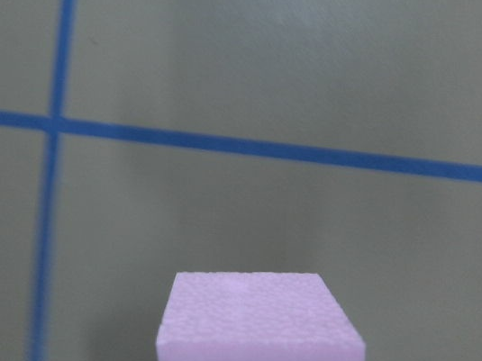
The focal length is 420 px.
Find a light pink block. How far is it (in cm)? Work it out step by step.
Location: (232, 325)
Edge pixels: (160, 325), (351, 325)
Size in the image = 351 − 160 = 191 px
True size ≈ 4.6 cm
Distance from the camera = focal length × true size ÷ size in the image = 420 × 4.6 ÷ 191 = 10.1 cm
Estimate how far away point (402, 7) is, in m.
0.257
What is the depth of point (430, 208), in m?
0.255
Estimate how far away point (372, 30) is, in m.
0.258
